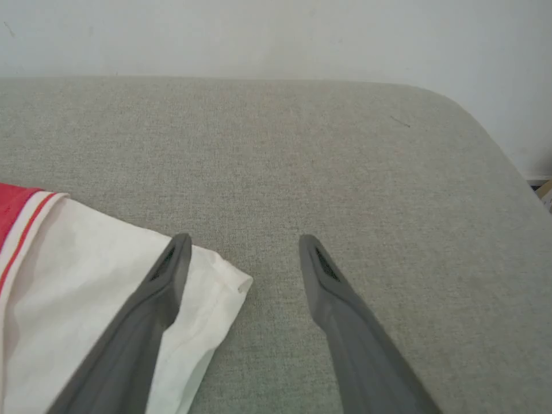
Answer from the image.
How far back from the lens is the point at [214, 74]? Round it.
Answer:
~16 in
I'd like the distance from the camera to the point at [204, 109]. Round it.
Answer:
~10 in
what depth is the point at [493, 388] at
Round it.
Answer:
~6 in
